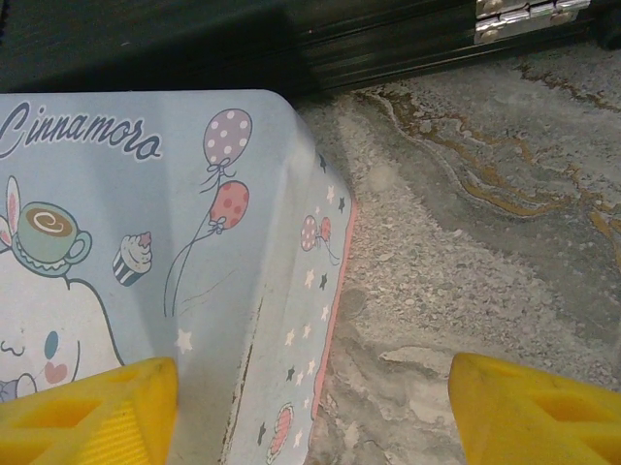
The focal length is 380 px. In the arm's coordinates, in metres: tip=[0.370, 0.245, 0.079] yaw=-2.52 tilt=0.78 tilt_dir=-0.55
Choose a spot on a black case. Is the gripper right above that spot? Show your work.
Black case: at (292, 47)
Where the gripper would land: (373, 360)
Gap right in the image ≈ -0.013 m
Gap up in the image ≈ 0.113 m
Image right, in the arm's axes = (cos(yaw), sin(yaw)) = (cos(-2.52), sin(-2.52)) = (-0.813, -0.582)
Image up, in the arm's axes = (-sin(yaw), cos(yaw)) = (0.582, -0.813)
Move = gap right × image right + gap up × image up = -0.013 × (-0.813, -0.582) + 0.113 × (0.582, -0.813) = (0.076, -0.084) m
Goal = tip + move = (0.370, 0.245) + (0.076, -0.084) = (0.446, 0.161) m
Length of the move = √(0.076² + (-0.084)²) = 0.113 m
Lined up (within 0.02 m)? 0.113 ≥ 0.02, so no
